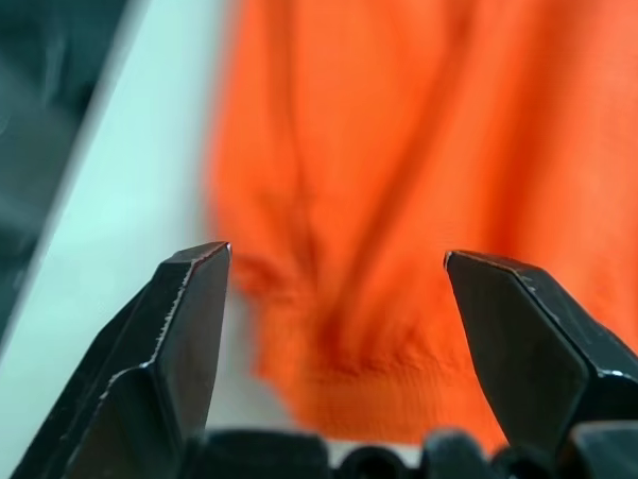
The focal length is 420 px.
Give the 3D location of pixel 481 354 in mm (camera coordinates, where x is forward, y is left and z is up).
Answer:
(86, -33, -23)

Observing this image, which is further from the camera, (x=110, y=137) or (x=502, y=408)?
(x=110, y=137)

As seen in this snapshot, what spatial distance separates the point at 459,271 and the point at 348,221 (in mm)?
50

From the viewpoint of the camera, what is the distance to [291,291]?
133 millimetres

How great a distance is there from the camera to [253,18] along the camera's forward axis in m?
0.16

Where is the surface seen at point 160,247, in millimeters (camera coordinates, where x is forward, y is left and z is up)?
(149, 57, -3)

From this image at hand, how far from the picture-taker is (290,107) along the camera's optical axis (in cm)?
15.8

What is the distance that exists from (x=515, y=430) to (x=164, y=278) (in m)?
0.07

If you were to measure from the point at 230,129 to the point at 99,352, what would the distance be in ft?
0.37

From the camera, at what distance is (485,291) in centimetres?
8.6

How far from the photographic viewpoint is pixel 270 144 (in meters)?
0.16

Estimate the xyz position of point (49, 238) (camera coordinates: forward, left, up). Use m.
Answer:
(0.143, 0.094, 0.000)

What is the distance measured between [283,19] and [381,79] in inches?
1.77

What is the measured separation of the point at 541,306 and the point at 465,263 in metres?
0.03

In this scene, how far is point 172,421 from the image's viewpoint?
2.46 inches

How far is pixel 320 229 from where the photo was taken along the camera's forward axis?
140mm

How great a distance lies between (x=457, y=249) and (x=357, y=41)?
0.300ft

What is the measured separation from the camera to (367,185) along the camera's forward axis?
0.15 metres

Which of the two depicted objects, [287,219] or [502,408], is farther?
[287,219]

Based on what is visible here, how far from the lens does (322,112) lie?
0.521ft

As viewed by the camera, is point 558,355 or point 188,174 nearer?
point 558,355
